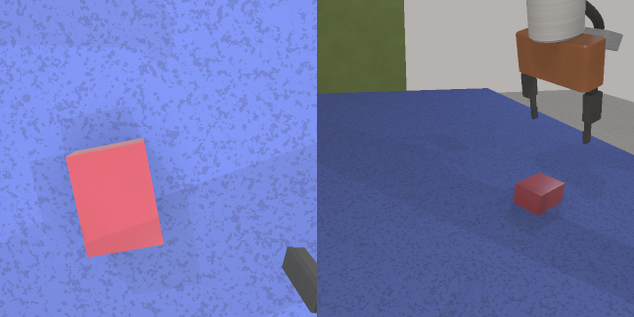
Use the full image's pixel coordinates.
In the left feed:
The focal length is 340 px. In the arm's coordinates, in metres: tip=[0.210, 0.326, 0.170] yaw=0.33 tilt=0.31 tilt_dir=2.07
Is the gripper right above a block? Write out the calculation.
Block: pixel (115, 197)
Going straight down, the gripper lands at: (136, 194)
Gap right in the picture ≈ -0.014 m
Gap up in the picture ≈ -0.003 m
Picture right, in the arm's axes = (cos(yaw), sin(yaw)) = (cos(0.33), sin(0.33)) = (0.946, 0.324)
Picture up, in the arm's axes = (-sin(yaw), cos(yaw)) = (-0.324, 0.946)
Move = gap right * picture right + gap up * picture up = -0.014 * (0.946, 0.324) + (-0.003) * (-0.324, 0.946) = (-0.012, -0.007) m
New position = tip + move = (0.210, 0.326) + (-0.012, -0.007) = (0.198, 0.319) m
Length of the move = sqrt((-0.012)^2 + (-0.007)^2) = 0.014 m
Lined up (within 0.02 m)? 0.014 < 0.02, so yes
